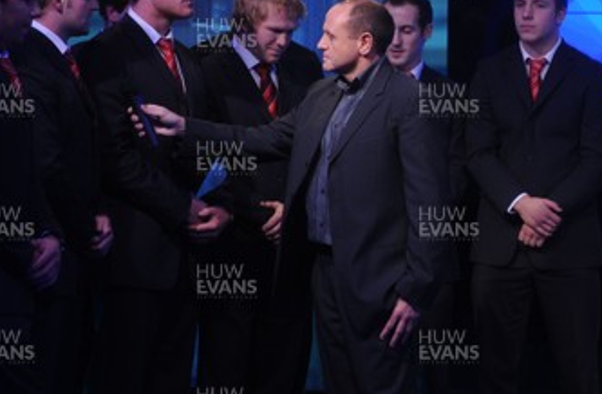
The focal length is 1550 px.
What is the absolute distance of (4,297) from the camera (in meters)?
4.31

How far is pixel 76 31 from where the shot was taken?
5285 millimetres

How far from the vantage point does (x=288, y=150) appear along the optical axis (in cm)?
552

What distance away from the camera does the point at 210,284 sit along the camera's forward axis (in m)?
5.58

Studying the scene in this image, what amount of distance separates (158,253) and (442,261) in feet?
3.36

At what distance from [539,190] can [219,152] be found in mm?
1406

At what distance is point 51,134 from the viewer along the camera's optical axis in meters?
4.95

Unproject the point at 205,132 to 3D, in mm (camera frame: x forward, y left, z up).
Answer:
(5345, 331, 222)

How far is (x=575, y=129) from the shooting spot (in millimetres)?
6207

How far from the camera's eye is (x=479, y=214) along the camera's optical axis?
249 inches

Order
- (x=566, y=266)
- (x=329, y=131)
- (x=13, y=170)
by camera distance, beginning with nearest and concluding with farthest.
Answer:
(x=13, y=170) → (x=329, y=131) → (x=566, y=266)

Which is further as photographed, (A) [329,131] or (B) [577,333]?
(B) [577,333]

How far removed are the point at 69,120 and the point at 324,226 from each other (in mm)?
918

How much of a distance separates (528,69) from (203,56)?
4.44 ft

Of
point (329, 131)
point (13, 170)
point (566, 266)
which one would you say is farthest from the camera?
point (566, 266)

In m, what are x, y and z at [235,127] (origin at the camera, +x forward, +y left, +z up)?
(5.50, 0.23, 0.25)

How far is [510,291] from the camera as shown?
6.25m

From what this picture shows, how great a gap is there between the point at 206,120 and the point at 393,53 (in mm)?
940

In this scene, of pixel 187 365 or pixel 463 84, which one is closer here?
pixel 187 365

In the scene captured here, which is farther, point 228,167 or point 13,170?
point 228,167

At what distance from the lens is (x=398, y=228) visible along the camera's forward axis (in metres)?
5.05

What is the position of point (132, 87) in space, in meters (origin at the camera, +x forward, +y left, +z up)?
(5.41, 0.59, 0.38)

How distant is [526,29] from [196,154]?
62.4 inches
